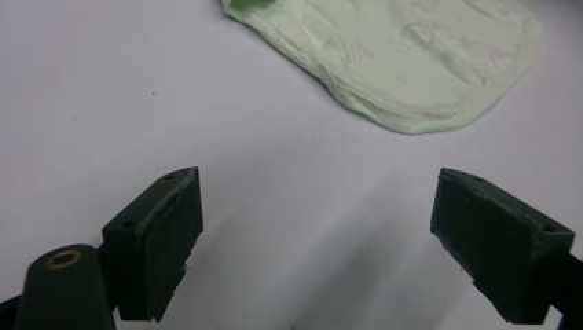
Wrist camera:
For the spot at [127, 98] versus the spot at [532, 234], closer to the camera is the spot at [532, 234].
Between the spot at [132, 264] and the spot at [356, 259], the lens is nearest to the spot at [132, 264].
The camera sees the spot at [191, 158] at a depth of 128 mm.
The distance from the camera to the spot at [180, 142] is 131 mm.
